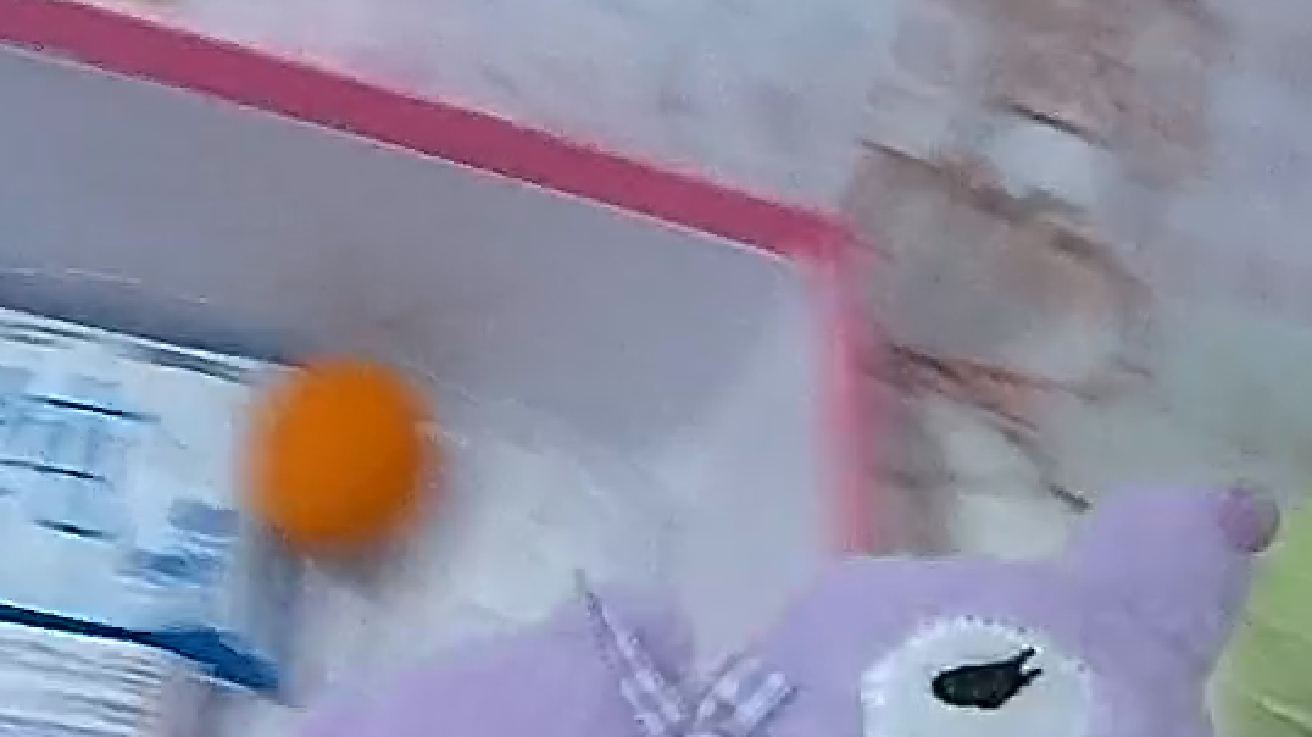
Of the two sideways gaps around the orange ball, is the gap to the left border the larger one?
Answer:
no
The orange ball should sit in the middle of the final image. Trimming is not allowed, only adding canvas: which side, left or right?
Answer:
left
